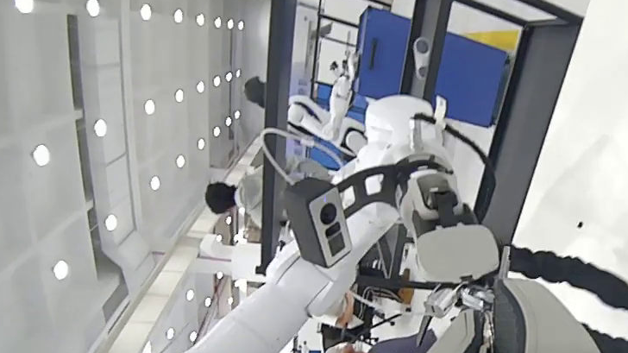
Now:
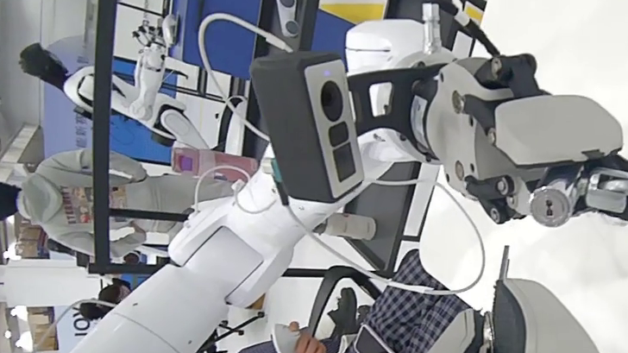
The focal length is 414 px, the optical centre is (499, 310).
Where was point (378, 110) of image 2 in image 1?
[372, 192]
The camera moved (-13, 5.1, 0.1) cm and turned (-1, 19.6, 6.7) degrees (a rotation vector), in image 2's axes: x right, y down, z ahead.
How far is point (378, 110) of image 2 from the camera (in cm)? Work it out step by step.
In image 1: (372, 192)
Lens distortion: small
Without the rotation = (372, 192) rotated by (1, -19.6, -6.7) degrees = (172, 188)
Shift in x = 172 - 378 = -206 px
Pixels from centre = 172 - 499 = -327 px
Depth = (focal length × move right - pixels from centre × move ahead) / shift = (414 × (-13) - (-327) × 0.1) / (-206) = (-5382 - (-32.7)) / (-206) = -5349.3 / (-206) = 26.0 cm
